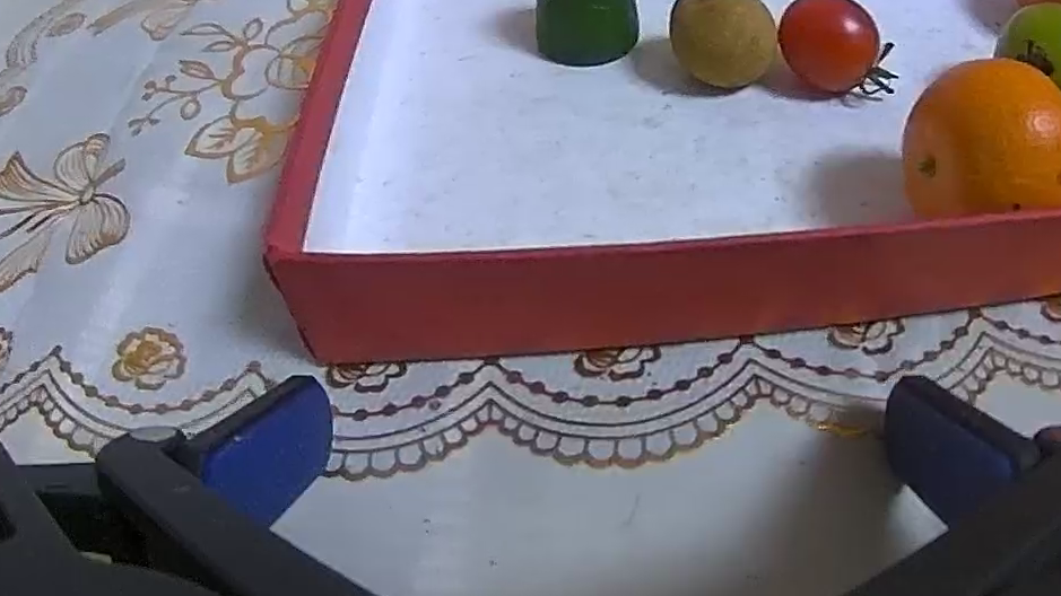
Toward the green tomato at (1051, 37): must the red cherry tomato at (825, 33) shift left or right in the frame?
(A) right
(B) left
(A)

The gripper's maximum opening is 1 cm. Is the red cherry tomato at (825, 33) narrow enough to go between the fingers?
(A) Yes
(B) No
(B)

